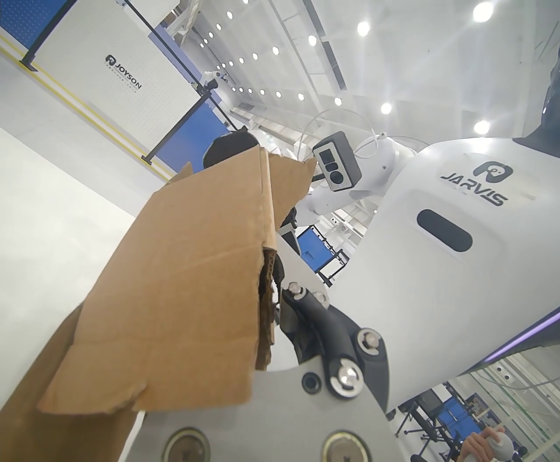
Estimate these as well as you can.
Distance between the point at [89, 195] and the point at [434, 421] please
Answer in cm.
478.3 centimeters

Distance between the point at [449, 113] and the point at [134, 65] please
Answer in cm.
535.9 centimeters

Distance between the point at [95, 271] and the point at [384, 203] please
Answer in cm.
50.4 centimeters

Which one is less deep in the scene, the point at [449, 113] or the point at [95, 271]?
the point at [95, 271]

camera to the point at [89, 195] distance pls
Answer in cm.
47.5 centimeters

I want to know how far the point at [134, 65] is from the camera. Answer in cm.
205.5 centimeters

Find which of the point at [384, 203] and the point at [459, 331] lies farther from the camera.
the point at [384, 203]

